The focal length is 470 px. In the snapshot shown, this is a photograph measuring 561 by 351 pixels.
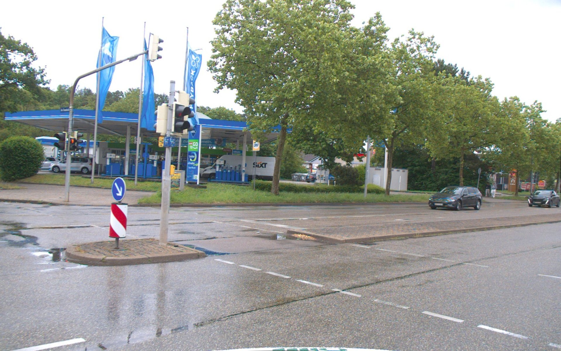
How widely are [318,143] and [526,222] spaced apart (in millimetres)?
36132

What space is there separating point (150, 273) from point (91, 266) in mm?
1504

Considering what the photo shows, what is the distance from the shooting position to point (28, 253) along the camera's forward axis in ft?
26.7

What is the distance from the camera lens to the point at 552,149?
54885 mm

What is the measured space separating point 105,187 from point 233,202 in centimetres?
939

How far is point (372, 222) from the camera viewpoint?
56.9ft

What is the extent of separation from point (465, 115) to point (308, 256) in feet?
125

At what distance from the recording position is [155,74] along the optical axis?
32197 mm

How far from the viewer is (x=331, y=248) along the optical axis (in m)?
10.6

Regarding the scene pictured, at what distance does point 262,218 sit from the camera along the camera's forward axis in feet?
55.4

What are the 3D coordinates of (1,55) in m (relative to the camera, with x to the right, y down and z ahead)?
(-15.39, -6.06, 25.54)

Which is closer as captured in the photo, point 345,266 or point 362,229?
point 345,266

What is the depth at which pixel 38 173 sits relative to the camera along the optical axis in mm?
32225

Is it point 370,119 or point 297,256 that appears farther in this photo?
point 370,119

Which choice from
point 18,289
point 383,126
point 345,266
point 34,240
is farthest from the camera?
point 383,126

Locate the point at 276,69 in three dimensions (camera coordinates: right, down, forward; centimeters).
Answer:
(-48, -536, 2583)

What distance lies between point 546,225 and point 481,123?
1222 inches

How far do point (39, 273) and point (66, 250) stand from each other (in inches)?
72.3

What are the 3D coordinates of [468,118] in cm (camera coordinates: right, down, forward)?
(1716, -482, 4403)

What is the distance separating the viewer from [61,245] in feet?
30.3

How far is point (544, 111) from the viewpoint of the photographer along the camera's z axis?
2235 inches

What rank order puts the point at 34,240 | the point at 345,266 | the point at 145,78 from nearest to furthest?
the point at 345,266 → the point at 34,240 → the point at 145,78

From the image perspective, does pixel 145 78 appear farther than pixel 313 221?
Yes
